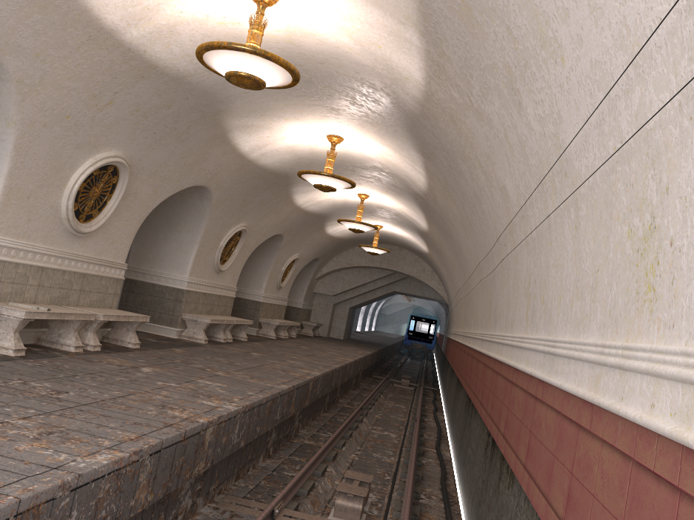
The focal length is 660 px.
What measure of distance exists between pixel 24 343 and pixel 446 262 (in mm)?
11198

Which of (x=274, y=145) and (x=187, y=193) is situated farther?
(x=187, y=193)

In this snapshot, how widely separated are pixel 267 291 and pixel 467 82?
14.6 meters

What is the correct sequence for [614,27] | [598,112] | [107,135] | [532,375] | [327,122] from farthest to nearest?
1. [327,122]
2. [107,135]
3. [532,375]
4. [598,112]
5. [614,27]

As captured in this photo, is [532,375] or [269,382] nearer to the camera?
[532,375]

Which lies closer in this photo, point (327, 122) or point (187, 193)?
point (327, 122)

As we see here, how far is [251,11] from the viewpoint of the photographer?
6767 millimetres

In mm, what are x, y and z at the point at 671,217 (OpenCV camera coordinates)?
(1025, -136, 2060)

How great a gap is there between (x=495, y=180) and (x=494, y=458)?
8.73 ft

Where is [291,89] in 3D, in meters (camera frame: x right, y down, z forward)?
(-0.76, -2.34, 9.00)

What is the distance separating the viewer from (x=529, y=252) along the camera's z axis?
500cm

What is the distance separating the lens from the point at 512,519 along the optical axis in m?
4.77

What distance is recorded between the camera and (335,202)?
16916mm

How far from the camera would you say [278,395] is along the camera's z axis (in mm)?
8343

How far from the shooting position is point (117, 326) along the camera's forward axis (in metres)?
10.1

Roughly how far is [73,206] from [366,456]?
607 centimetres

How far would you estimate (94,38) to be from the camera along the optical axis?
263 inches

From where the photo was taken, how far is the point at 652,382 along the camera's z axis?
207 centimetres

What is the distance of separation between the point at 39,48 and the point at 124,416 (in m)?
3.66

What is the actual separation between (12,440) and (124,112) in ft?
16.9

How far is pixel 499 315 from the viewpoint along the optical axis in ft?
23.1

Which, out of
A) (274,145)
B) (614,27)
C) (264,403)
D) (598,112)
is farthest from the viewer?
(274,145)

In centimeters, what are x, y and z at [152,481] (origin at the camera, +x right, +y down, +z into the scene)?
(-137, 157, 469)
